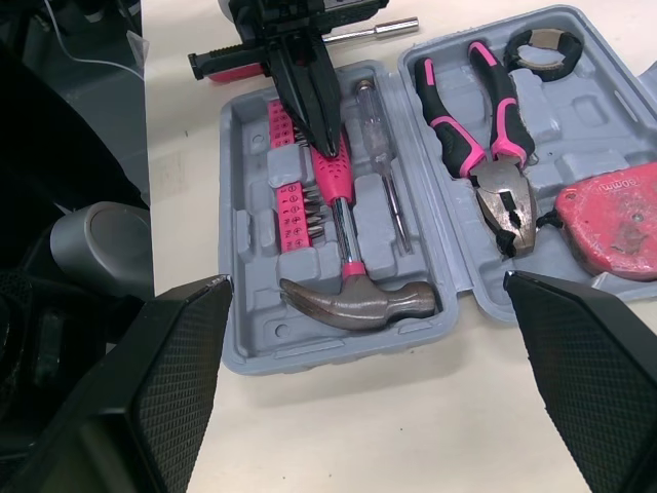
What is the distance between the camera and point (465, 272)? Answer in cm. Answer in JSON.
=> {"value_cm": 20.5}
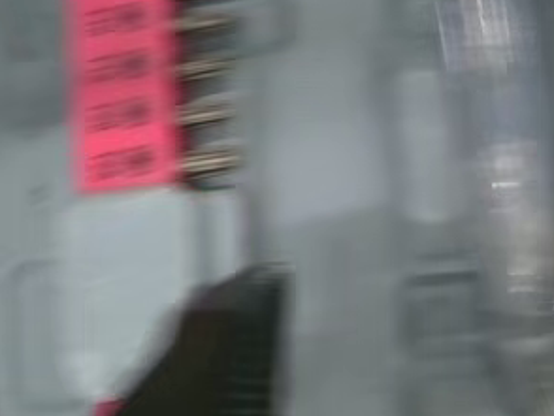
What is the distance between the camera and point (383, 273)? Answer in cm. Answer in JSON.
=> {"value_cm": 12.3}
